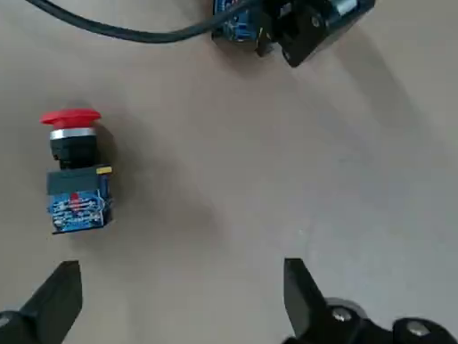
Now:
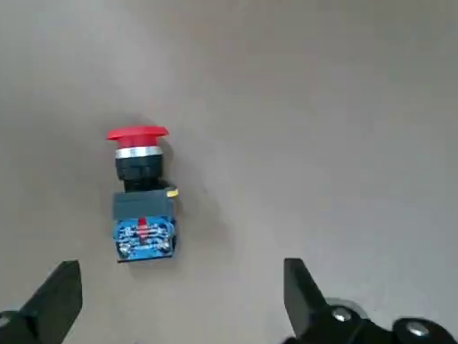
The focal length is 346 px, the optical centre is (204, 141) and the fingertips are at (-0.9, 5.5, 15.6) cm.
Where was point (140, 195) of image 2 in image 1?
[72, 172]
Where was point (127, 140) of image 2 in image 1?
[61, 123]
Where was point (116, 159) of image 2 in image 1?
[50, 139]
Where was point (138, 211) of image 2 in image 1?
[71, 187]
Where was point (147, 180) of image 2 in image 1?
[80, 158]
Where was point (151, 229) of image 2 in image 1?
[82, 203]
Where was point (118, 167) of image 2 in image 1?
[53, 148]
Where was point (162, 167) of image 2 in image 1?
[96, 147]
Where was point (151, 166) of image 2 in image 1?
[84, 146]
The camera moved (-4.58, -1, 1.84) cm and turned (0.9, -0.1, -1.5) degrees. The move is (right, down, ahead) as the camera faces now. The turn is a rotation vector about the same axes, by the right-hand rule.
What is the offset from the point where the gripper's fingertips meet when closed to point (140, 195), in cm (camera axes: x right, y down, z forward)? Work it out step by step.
Match in image 1: (72, 172)
Lens distortion: small
With the camera's turn undone = (72, 172) rotated by (-0.9, 0.1, 1.5) degrees = (72, 174)
Disparity in x = 72 - 140 = -68 px
Pixels from centre = 72 - 204 = -132 px
Depth = (focal length * move right - pixels from centre * move ahead) / disparity = (346 * (-4.58) - (-132) * 1.84) / (-68) = (-1584.68 - (-242.88)) / (-68) = -1341.8 / (-68) = 19.7 cm
Right of the camera = (x - centre x) * depth / focal length = (140 - 204) * 19.7 / 346 = -3.6 cm
Down from the camera = (y - centre y) * depth / focal length = (195 - 141) * 19.7 / 346 = 3.1 cm
From the fingertips = (right, down, depth) - fingertips = (-3.6, 3.1, 19.7) - (-0.9, 5.5, 15.6) = (-2.7, -2.4, 4.1) cm
Between the fingers? no
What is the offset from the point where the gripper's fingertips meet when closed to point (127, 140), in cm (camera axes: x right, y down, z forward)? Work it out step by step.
Match in image 1: (61, 123)
Lens distortion: small
With the camera's turn undone = (61, 123) rotated by (-0.9, 0.1, 1.5) degrees = (62, 125)
Disparity in x = 62 - 127 = -65 px
Pixels from centre = 62 - 204 = -142 px
Depth = (focal length * move right - pixels from centre * move ahead) / disparity = (346 * (-4.58) - (-142) * 1.84) / (-65) = (-1584.68 - (-261.28)) / (-65) = -1323.4 / (-65) = 20.4 cm
Right of the camera = (x - centre x) * depth / focal length = (127 - 204) * 20.4 / 346 = -4.5 cm
Down from the camera = (y - centre y) * depth / focal length = (140 - 141) * 20.4 / 346 = -0.1 cm
From the fingertips = (right, down, depth) - fingertips = (-4.5, -0.1, 20.4) - (-0.9, 5.5, 15.6) = (-3.6, -5.6, 4.8) cm
Between the fingers? no
